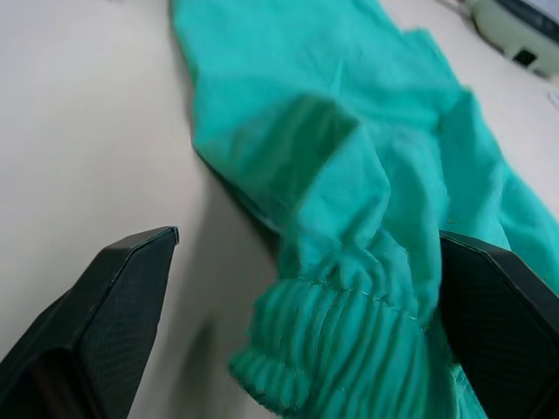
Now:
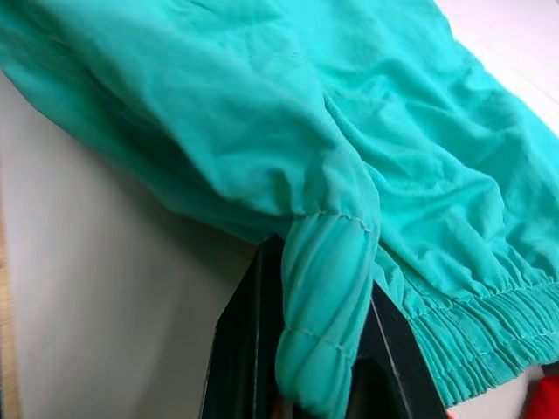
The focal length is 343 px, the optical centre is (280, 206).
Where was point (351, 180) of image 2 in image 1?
moved
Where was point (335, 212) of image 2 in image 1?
moved
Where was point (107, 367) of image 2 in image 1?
out of view
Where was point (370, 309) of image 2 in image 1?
on the gripper
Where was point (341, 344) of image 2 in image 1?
moved
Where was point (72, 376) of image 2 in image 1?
out of view
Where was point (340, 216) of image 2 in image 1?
moved
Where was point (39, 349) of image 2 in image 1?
out of view
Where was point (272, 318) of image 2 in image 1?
on the gripper
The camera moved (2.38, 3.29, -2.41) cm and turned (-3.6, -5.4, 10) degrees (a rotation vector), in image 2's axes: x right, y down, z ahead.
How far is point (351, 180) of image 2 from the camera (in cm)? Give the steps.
Same point in image 1: it moved, so can't triangulate
Depth ≈ 7.0 cm
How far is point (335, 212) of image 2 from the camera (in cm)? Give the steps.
Same point in image 1: it moved, so can't triangulate
Depth ≈ 6.5 cm
